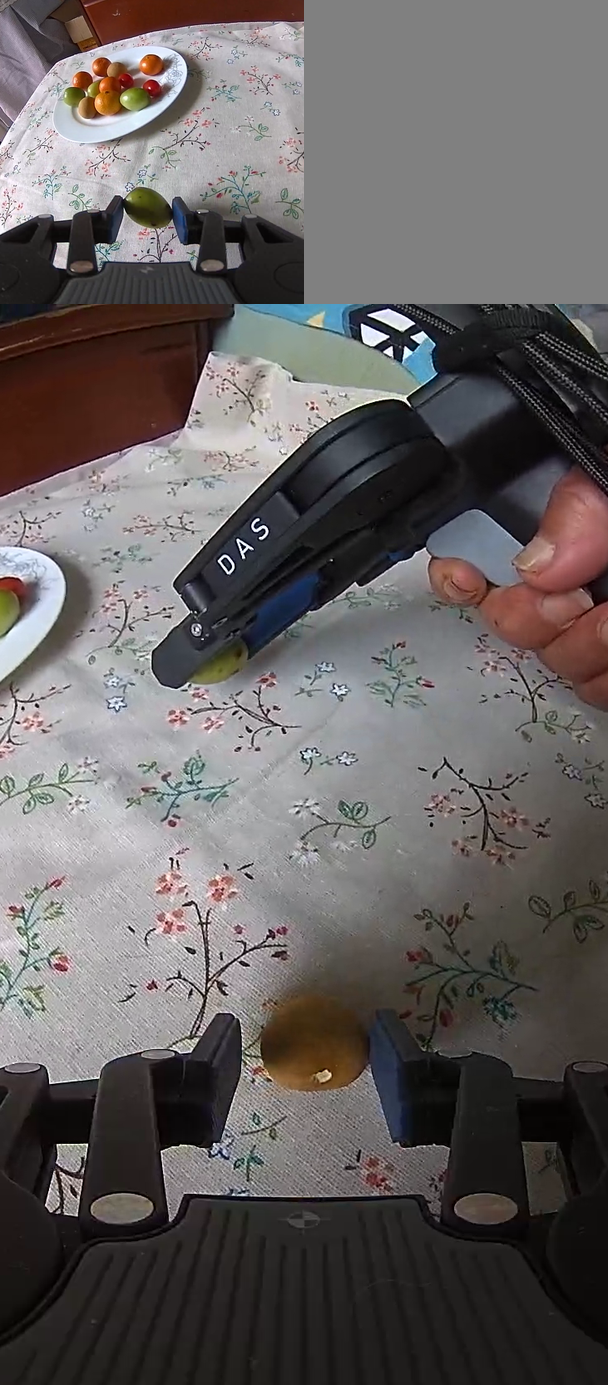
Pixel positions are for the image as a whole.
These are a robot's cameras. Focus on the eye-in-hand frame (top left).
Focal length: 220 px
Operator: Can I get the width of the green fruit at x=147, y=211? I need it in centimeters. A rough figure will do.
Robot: 3
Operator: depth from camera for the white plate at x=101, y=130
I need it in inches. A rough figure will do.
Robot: 10
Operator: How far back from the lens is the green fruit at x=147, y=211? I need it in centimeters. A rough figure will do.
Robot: 14
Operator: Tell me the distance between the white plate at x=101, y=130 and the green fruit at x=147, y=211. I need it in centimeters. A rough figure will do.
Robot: 15
